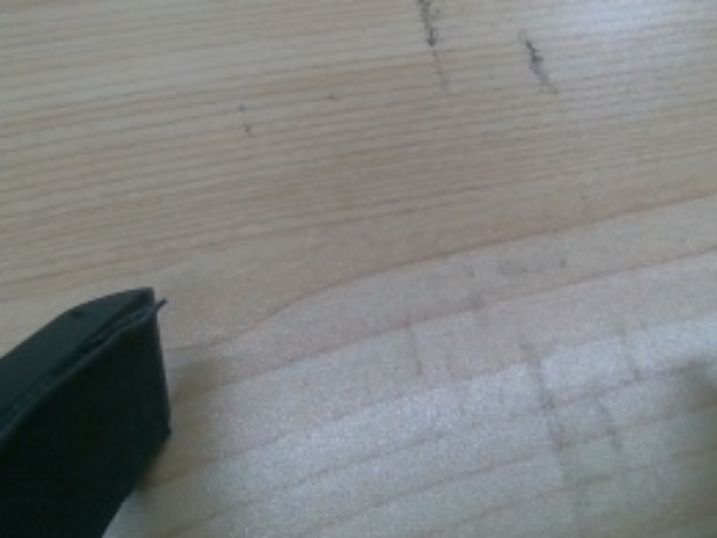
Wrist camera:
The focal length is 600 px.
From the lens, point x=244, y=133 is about 5 in away.
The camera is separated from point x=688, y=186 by 5 in.
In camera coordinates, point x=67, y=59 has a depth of 5 in.
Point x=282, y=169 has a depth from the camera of 5 in.
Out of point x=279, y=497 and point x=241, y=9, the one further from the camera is point x=241, y=9.
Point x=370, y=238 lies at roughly 5 in from the camera.
